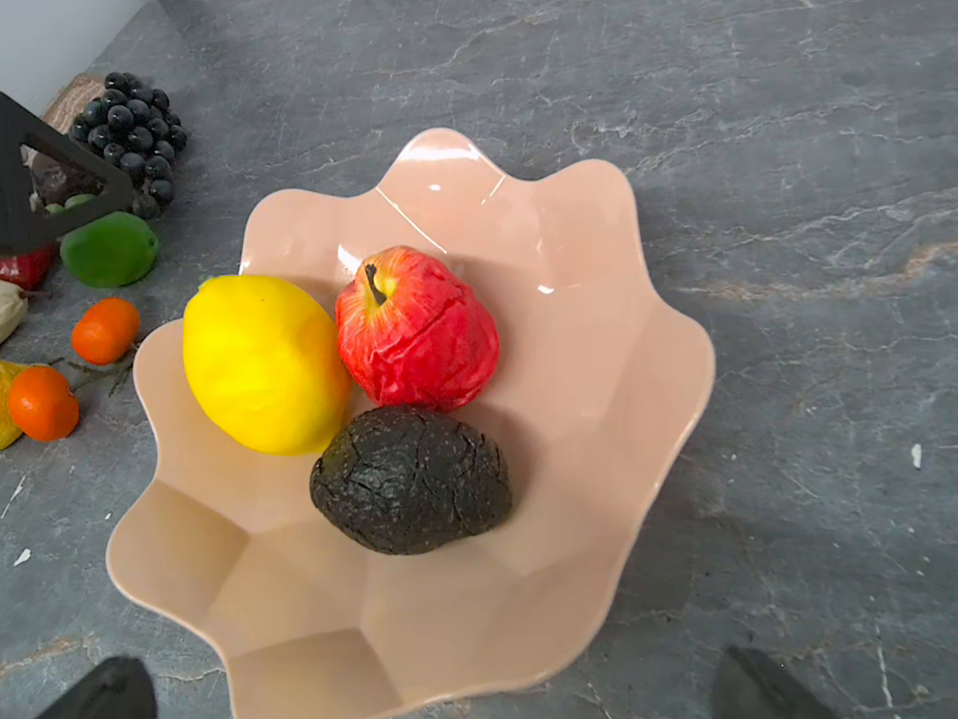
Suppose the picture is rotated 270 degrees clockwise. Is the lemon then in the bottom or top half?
Bottom
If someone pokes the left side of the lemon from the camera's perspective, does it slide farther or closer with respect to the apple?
Closer
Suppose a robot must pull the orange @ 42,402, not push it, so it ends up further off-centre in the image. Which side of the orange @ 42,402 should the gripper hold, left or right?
Left
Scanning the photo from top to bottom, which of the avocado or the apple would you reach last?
The avocado
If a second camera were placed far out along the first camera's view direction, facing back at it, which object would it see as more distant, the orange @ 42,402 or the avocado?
The avocado
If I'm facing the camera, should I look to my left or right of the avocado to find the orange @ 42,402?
Right
